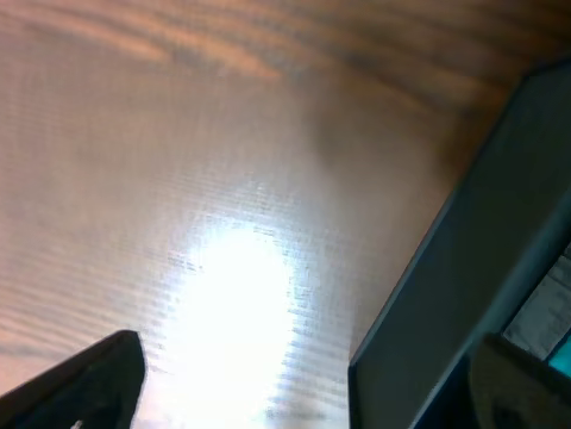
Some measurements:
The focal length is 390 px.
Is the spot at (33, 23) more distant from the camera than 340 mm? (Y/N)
N
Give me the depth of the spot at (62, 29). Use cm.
around 20.6 cm
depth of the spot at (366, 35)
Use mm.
around 187 mm
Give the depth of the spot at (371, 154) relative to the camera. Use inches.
around 7.8 in
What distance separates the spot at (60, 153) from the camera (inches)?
around 8.7 in
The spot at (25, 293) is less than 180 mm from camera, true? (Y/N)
N
